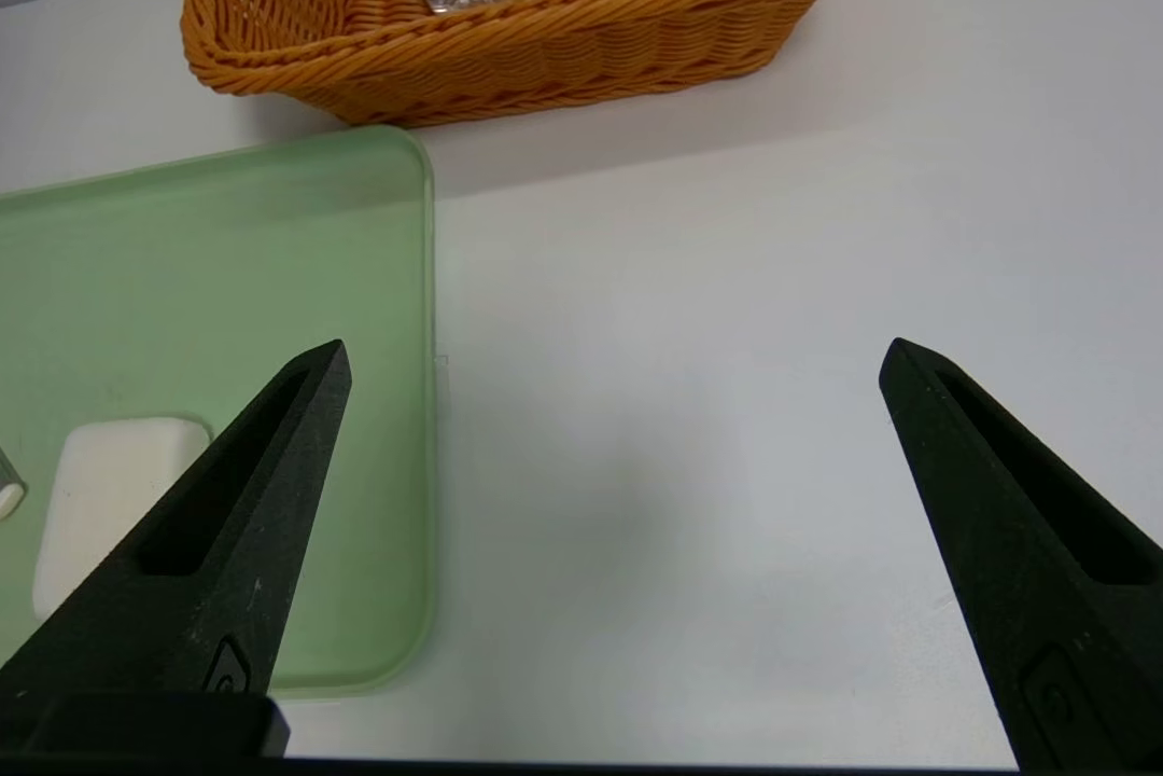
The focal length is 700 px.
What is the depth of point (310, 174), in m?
0.370
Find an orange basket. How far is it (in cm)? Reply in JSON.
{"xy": [387, 63], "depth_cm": 27.9}
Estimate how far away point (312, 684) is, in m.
0.284
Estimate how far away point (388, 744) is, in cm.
27.1
